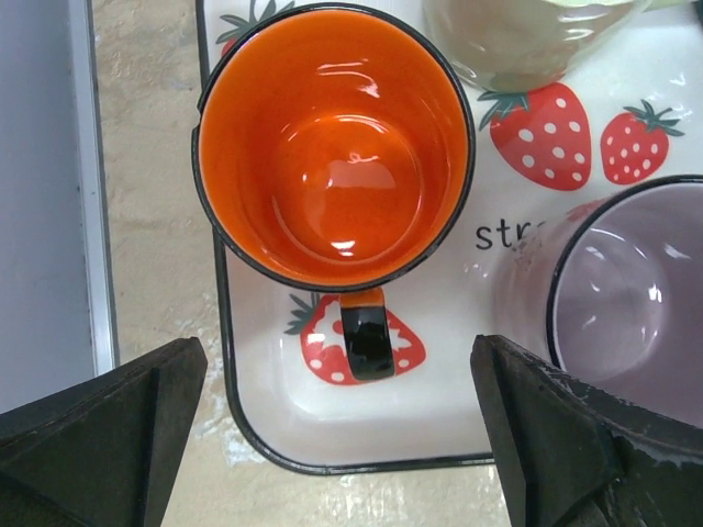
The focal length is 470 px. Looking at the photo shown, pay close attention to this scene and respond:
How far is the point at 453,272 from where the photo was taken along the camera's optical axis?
22.7 centimetres

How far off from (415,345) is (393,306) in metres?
0.02

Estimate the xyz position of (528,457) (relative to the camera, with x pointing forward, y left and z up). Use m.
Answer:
(0.104, -0.040, -0.043)

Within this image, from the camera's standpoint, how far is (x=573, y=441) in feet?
0.27

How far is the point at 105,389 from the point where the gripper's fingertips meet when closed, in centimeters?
6.8

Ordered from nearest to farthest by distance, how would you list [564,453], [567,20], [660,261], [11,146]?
[564,453], [567,20], [660,261], [11,146]

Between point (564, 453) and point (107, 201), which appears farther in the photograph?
point (107, 201)

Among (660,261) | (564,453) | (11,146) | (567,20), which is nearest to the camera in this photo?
(564,453)

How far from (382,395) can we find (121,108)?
19.4 cm

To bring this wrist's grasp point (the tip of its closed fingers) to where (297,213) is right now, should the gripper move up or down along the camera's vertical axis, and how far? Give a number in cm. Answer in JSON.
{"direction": "up", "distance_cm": 4.9}

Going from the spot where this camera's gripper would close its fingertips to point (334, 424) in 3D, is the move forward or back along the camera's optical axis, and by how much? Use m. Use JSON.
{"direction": "forward", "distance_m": 0.080}

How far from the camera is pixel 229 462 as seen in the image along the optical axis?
23.6 cm

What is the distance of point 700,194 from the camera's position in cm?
14.3

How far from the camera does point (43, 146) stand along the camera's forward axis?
247mm

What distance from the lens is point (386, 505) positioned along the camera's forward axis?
231mm

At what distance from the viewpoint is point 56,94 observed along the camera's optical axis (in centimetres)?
25.9

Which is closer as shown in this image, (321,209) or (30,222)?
(321,209)

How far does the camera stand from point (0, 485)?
0.07 metres

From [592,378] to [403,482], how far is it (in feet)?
0.34

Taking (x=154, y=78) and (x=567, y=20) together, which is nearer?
(x=567, y=20)

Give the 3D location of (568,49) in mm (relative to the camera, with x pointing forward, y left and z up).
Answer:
(166, -78, 76)

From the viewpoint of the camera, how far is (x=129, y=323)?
0.787ft

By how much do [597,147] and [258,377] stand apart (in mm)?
196

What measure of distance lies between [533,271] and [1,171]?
23.7 centimetres

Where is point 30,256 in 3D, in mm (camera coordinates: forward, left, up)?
(233, 157, 3)

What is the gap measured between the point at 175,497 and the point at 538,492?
20.2 cm

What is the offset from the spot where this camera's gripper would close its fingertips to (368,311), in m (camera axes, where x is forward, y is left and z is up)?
(0.011, -0.010, 0.010)
